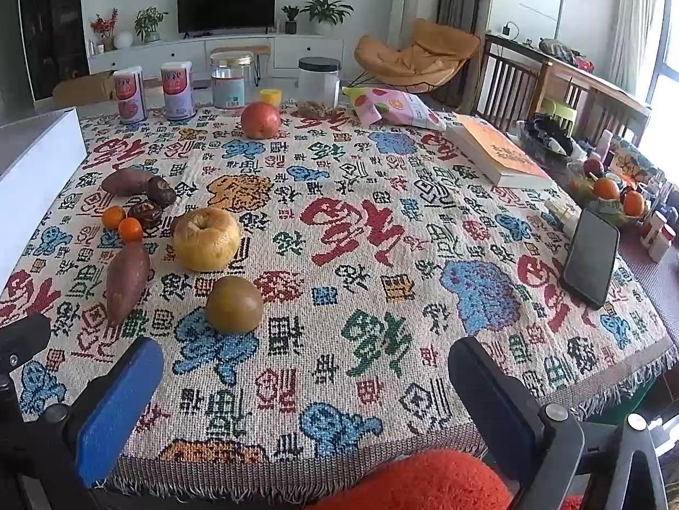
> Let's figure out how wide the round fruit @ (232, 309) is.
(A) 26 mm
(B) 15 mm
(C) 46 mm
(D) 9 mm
C
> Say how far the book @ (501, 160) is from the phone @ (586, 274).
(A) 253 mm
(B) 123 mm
A
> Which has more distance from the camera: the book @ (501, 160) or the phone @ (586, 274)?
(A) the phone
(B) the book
B
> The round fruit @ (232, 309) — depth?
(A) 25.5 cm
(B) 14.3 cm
A
